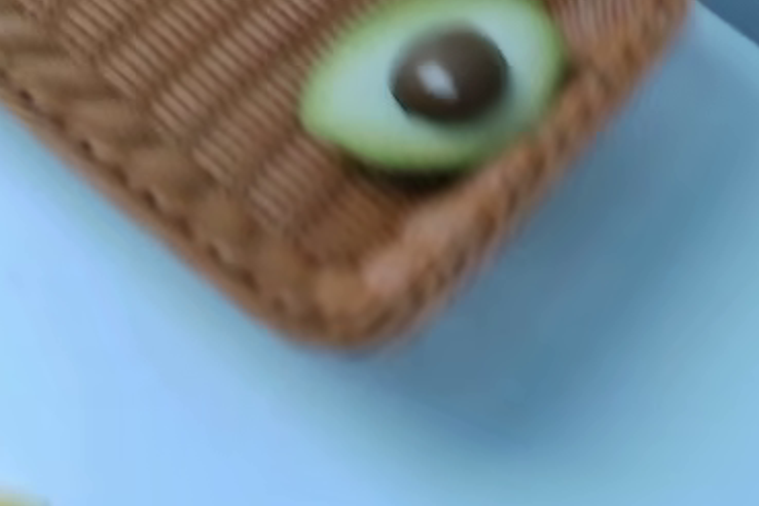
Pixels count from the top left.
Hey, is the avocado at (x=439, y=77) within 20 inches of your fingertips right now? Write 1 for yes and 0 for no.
1
